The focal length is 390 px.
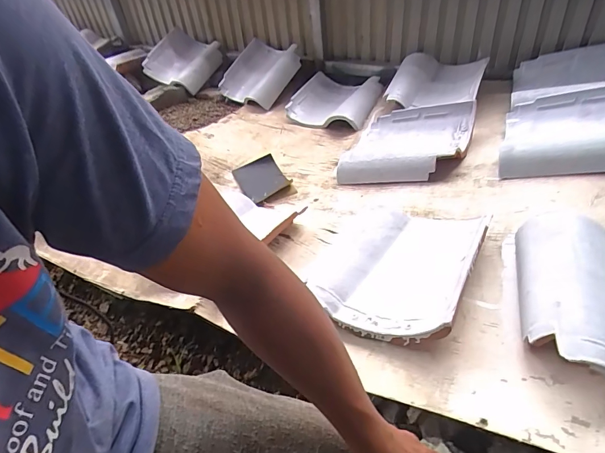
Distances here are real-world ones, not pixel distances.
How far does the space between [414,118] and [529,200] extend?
0.481 m

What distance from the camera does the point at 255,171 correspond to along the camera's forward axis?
1.196 m

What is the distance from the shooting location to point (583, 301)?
526mm

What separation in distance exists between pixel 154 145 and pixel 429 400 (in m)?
0.494

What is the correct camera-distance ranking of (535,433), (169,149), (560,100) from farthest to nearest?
(560,100), (535,433), (169,149)

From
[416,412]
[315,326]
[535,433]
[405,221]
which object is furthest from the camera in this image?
[405,221]

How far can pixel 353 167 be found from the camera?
43.63 inches

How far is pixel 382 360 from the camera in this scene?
0.618 m

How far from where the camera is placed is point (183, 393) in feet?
1.386

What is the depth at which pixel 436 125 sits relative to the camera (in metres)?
1.145

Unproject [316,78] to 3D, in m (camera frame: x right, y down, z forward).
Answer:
(0.061, -0.619, 1.626)

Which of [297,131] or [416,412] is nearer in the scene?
[416,412]

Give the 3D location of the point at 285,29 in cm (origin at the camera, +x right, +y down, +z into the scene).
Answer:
(-8.6, -101.4, 199.8)

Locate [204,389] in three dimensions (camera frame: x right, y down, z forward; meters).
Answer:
(-0.110, 0.184, 0.439)

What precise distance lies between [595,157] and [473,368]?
1.818ft

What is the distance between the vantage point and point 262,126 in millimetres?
1485

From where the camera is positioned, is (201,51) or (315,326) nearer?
(315,326)

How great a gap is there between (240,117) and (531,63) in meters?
1.018

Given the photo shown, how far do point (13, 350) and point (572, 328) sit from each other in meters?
0.581

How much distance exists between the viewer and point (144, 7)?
2219 mm

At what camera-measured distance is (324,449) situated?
1.338ft

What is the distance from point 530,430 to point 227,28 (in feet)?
7.566

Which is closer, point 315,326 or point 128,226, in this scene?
point 128,226
